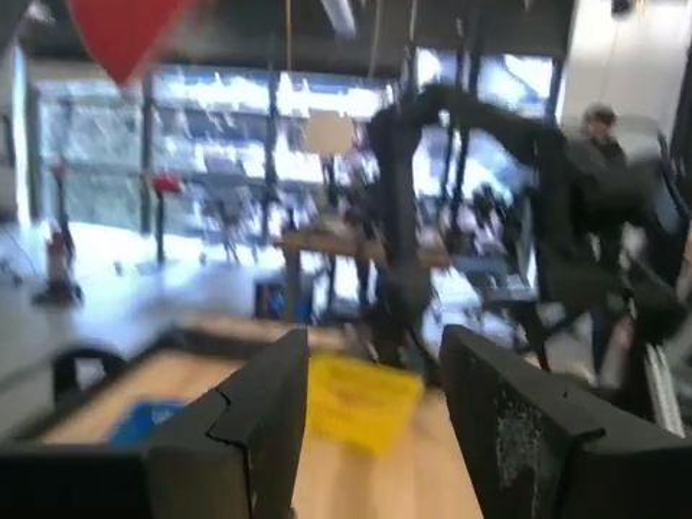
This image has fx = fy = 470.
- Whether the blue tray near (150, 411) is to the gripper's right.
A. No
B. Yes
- A
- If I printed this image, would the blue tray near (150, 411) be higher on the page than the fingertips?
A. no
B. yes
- A
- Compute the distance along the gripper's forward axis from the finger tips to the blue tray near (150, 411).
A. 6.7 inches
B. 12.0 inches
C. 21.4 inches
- B
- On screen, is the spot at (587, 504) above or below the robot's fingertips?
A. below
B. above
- A
